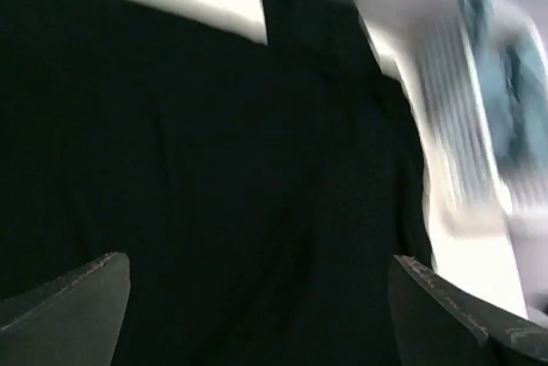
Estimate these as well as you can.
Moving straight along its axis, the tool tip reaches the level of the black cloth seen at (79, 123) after 9.0 inches.
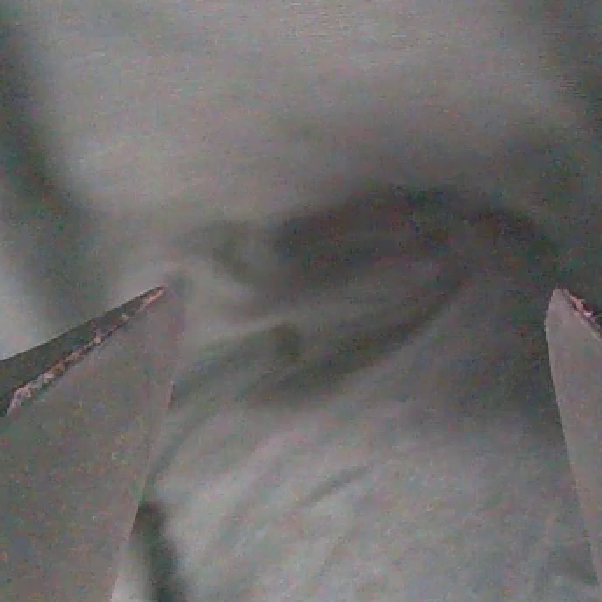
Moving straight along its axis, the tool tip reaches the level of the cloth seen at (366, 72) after 1.9 inches.
